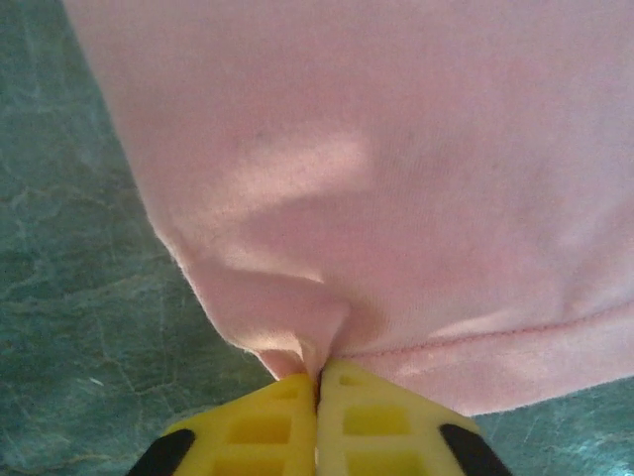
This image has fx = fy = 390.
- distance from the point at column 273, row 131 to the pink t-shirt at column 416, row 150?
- 1.1 inches
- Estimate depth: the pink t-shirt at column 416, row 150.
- 3.1 inches
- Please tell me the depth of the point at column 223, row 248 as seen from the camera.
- 3.2 inches
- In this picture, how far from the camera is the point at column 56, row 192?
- 2.8 inches
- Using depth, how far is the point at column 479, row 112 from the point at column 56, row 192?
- 3.2 inches
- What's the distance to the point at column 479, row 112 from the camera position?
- 3.0 inches
